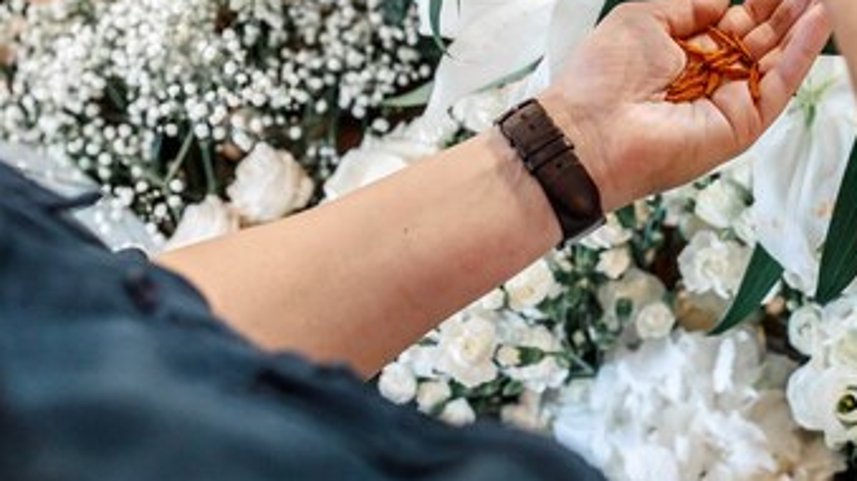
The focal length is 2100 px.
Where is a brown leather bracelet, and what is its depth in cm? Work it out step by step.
Position in the image: (554, 168)
Endpoints: (516, 107), (590, 231)
Apparent size = √((590 − 516)² + (231 − 107)²) = 144 px
Actual size ≈ 6.8 cm
Distance = focal length × actual size ÷ apparent size = 2100 × 6.8 ÷ 144 = 99.2 cm
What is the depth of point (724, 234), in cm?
121.2
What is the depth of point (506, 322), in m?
1.23
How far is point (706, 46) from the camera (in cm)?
98.7
